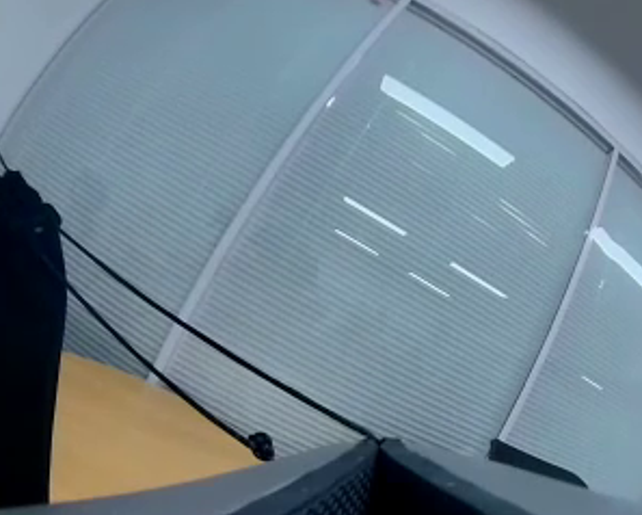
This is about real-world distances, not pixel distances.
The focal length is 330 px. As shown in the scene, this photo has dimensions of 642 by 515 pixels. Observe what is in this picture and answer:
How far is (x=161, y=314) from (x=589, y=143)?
1702 millimetres

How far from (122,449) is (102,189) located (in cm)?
79.4

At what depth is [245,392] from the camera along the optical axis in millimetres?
935

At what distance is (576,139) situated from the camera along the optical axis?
103.4 cm

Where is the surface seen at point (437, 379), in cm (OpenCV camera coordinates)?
(35.9, 38.7, 93.6)

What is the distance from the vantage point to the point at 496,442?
0.609 metres

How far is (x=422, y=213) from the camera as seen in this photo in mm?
992

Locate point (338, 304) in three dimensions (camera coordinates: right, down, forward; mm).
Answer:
(49, 138, 963)

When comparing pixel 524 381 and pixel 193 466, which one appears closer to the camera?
pixel 193 466

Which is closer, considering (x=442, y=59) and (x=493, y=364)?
(x=493, y=364)

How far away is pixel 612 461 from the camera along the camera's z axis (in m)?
0.884

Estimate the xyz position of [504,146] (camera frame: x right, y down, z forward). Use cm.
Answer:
(64.3, -41.4, 102.2)

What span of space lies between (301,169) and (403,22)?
0.718 meters

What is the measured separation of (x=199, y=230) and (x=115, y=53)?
0.787 meters

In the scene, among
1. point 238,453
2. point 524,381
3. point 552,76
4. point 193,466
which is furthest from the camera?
point 552,76

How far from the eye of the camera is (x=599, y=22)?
1084 mm

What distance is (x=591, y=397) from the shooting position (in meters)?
0.919

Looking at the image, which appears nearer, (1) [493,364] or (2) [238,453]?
(2) [238,453]

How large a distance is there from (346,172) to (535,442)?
115.8 cm

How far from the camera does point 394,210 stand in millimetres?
993

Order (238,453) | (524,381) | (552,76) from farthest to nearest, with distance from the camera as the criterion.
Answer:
(552,76)
(524,381)
(238,453)

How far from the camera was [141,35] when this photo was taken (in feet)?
3.483

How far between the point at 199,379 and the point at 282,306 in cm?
33.5
